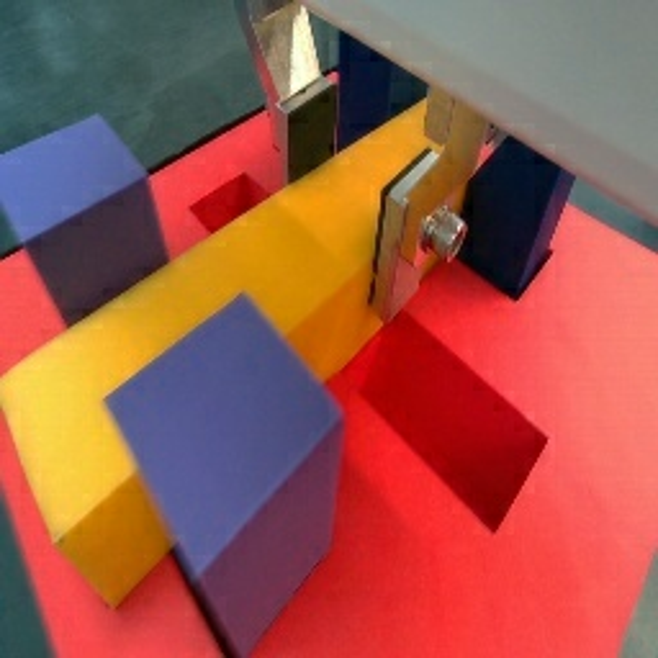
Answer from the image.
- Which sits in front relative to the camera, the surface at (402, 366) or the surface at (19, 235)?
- Looks like the surface at (19, 235).
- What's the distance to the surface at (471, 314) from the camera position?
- Roughly 15.5 cm.
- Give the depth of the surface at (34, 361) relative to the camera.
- Approximately 10.1 cm.
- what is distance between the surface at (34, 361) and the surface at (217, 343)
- That's roughly 5.5 cm.
